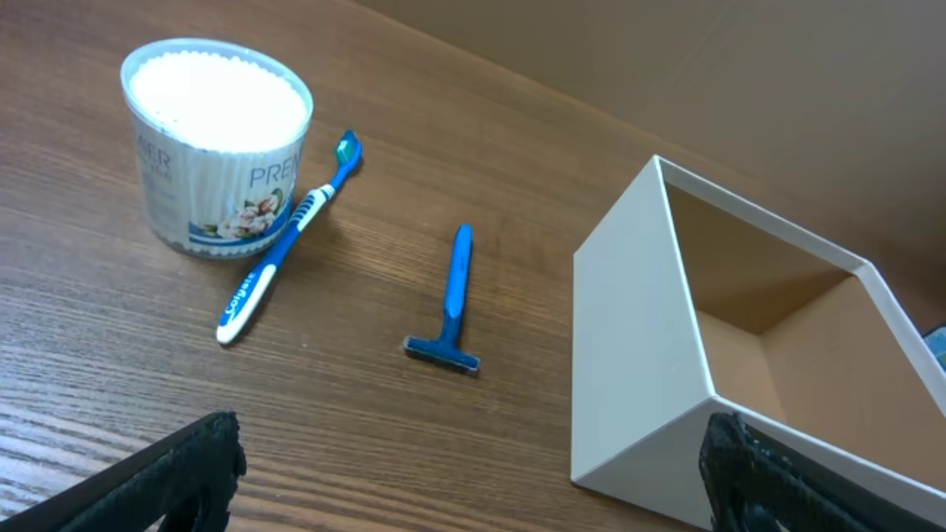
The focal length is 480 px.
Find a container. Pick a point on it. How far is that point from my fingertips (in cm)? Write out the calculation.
Where the fingertips would meet: at (469, 437), depth ~ 9.5 cm
Container: at (218, 192), depth ~ 22.2 cm
Forward = object depth - fingertip depth = 22.2 - 9.5 = 12.7 cm
Right of the fingertips ~ -11.8 cm
Down from the fingertips ~ -6.8 cm
Distance = sqrt(forward**2 + right**2 + down**2) = sqrt(12.7**2 + (-11.8)**2 + (-6.8)**2) = 18.6 cm
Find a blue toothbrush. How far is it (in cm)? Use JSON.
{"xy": [254, 285], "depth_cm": 24.5}
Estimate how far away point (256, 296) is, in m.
0.243
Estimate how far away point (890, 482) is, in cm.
18.4
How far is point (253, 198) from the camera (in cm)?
23.3
